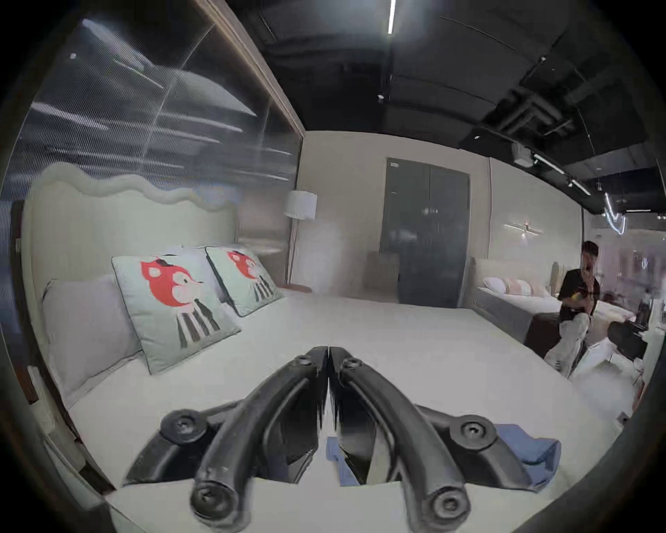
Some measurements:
Question: Along the viewing direction, how far away is the point at (399, 219)?
(a) 0.6 metres (b) 2.8 metres (c) 1.3 metres (d) 6.0 metres
Answer: b

Question: the camera and the point at (273, 320) less than 2.1 metres apart?
(a) No (b) Yes
Answer: b

Question: What's the depth to the point at (449, 121)?
(a) 3.2 metres (b) 1.9 metres
Answer: b

Question: Checking: how far is the point at (284, 258) from my camera right now?
(a) 5.8 metres (b) 2.8 metres
Answer: b

Question: I'd like the distance from the camera to the point at (343, 198).
(a) 2.8 metres (b) 1.4 metres (c) 2.0 metres (d) 1.0 metres
Answer: a

Question: what depth is the point at (361, 264) at
(a) 12.8 metres (b) 2.9 metres (c) 6.1 metres
Answer: b

